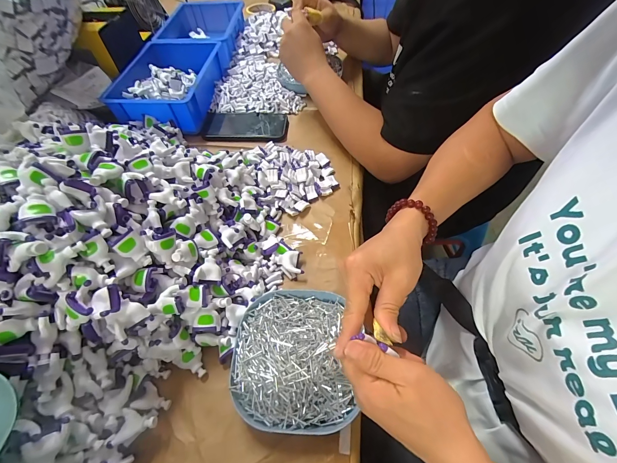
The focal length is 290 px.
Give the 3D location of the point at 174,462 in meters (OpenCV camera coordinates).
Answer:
(-0.136, 0.235, 0.296)

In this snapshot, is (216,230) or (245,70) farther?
(245,70)

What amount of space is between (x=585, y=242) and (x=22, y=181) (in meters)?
0.469

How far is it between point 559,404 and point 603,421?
3.2 centimetres

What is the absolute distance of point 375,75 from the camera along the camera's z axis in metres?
0.904

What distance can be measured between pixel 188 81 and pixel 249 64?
6.27 inches

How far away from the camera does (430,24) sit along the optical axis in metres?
0.378

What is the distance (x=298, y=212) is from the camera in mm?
460

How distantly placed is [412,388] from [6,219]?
379mm

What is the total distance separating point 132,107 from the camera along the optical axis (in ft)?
1.877

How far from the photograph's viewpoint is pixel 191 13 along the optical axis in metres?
0.902

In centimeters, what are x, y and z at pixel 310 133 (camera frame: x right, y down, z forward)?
(0.3, -19.2, 57.3)

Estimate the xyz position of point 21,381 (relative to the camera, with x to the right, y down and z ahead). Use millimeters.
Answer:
(-264, 138, 268)

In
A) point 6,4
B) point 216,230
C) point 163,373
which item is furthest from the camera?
point 6,4

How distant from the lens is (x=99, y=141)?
384mm

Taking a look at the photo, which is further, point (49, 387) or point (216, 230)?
point (216, 230)

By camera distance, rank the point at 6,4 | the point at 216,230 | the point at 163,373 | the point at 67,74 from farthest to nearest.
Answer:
the point at 67,74 > the point at 6,4 > the point at 216,230 > the point at 163,373

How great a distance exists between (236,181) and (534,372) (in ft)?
1.327

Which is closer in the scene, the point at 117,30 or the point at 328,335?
the point at 328,335

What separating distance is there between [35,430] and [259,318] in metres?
0.215

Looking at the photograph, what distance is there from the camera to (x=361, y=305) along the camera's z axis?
234mm

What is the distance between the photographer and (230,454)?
0.293m

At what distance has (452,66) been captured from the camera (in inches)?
14.68
